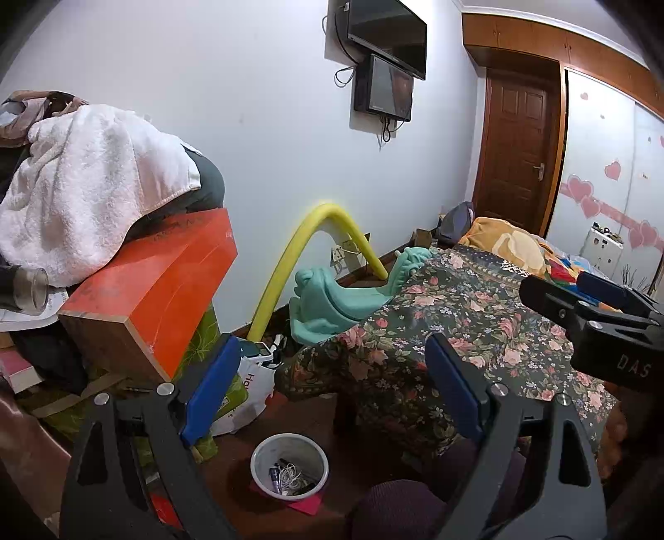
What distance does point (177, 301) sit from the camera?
0.241m

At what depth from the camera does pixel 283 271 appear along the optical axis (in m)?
1.031

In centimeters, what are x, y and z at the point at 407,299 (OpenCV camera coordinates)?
(18.2, 7.6, 59.6)

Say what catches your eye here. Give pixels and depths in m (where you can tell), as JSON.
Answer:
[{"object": "floral cover", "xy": [456, 324], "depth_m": 0.512}, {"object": "white towel", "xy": [83, 182]}, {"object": "orange box", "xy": [154, 286], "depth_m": 0.203}, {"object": "white plastic bag", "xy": [253, 382], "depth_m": 0.716}, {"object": "yellow foam tube", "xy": [299, 249], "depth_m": 1.041}, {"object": "white waste bin", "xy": [289, 450], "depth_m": 0.566}]

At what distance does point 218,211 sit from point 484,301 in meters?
0.679

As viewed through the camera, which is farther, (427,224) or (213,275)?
(427,224)

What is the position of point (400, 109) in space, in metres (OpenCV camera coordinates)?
(0.354, -0.818, 1.098)

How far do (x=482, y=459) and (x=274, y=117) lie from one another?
963 mm

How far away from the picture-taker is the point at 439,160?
185.1 cm

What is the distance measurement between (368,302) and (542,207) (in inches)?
102.73

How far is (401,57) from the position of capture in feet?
3.032

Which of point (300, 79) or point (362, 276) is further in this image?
point (362, 276)

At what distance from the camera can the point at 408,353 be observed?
16.63 inches

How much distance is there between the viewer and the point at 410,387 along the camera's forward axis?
16.34 inches

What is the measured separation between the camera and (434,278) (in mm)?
674

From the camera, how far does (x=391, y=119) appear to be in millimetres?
1139

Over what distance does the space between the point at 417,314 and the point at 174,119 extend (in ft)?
2.724
